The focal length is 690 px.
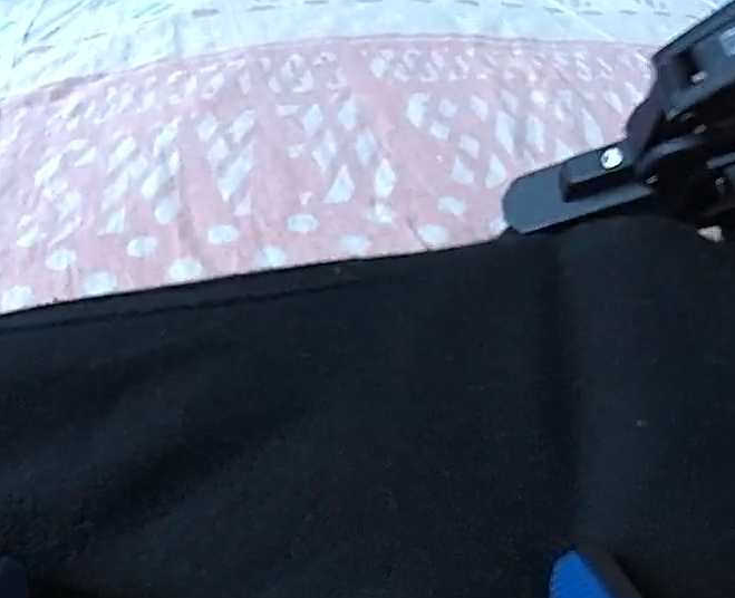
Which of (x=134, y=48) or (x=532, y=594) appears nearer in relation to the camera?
(x=532, y=594)

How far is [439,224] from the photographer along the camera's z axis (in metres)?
0.211

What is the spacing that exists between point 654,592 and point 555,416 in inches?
1.56

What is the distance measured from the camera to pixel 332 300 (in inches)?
5.70

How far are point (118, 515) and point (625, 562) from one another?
87mm

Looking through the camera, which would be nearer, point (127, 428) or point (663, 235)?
point (127, 428)

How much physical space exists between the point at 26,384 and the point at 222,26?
28.8 centimetres

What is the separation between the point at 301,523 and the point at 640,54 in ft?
1.207

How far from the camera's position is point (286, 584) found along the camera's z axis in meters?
0.102

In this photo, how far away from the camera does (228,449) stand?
0.119 metres

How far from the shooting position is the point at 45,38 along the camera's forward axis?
36.4 cm

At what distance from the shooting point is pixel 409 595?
10.1 cm

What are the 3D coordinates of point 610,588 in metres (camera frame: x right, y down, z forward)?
(0.037, 0.041, 0.089)

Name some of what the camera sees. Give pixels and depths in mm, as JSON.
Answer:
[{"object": "black pants", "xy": [302, 499], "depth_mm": 113}, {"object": "bed", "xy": [191, 164], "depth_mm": 236}]

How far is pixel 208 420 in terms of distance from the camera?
0.122 meters

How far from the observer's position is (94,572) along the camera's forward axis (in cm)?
10.1

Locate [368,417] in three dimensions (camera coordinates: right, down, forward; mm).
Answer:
(0, 22, 124)

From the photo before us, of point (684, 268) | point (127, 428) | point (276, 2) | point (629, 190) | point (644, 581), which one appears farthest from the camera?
point (276, 2)
